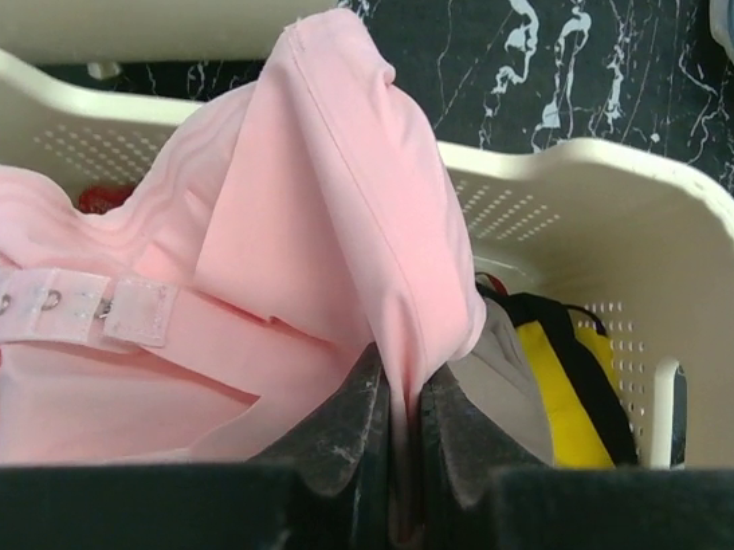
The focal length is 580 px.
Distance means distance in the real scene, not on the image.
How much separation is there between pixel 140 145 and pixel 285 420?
0.601 ft

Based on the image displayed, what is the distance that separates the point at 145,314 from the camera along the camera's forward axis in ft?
0.497

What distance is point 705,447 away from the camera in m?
0.221

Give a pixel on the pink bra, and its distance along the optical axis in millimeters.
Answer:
(259, 250), 141 millimeters

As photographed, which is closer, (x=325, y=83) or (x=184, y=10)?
(x=325, y=83)

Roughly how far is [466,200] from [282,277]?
157 mm

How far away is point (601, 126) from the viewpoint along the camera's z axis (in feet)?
1.339

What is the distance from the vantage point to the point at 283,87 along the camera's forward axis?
0.468ft

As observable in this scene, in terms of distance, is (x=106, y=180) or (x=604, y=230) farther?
(x=106, y=180)

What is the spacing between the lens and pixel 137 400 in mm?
154

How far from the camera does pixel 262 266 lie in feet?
0.464

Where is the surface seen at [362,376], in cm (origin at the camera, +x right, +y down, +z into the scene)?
(-0.1, 2.0, 11.6)

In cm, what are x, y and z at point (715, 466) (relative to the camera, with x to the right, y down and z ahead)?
(13.6, 7.5, 21.4)

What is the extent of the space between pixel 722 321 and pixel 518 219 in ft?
0.359

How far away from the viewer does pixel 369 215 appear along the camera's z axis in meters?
0.129

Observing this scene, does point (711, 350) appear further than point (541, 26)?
No

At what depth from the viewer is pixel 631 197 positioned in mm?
225

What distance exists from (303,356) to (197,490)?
113 millimetres
